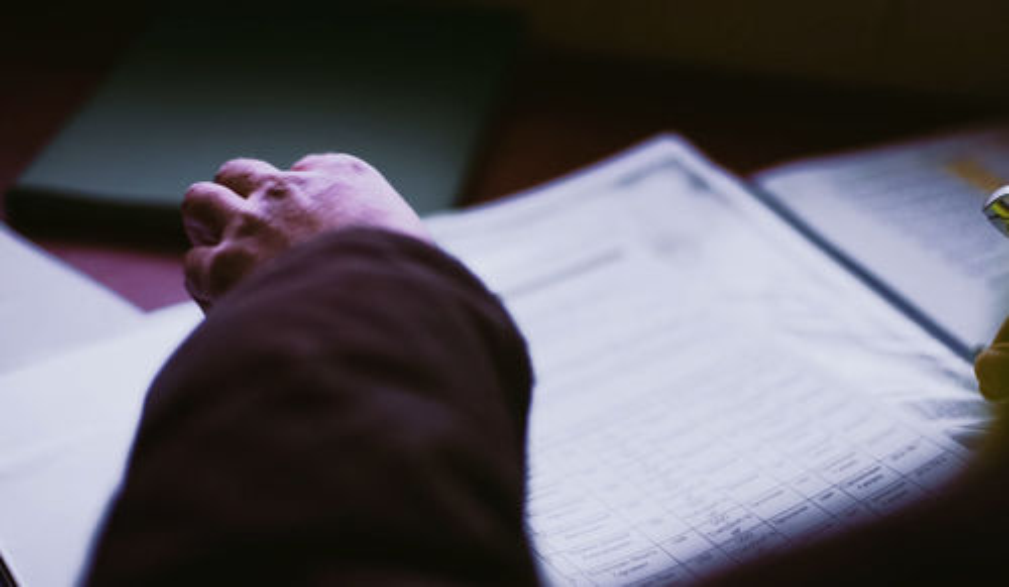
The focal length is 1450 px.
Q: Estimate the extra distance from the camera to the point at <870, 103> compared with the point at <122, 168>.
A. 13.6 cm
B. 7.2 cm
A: A
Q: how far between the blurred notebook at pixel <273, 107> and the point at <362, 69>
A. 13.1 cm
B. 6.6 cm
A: B
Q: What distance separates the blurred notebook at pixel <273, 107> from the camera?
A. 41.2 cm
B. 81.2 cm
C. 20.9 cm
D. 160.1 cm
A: B
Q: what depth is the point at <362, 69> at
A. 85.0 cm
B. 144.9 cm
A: A
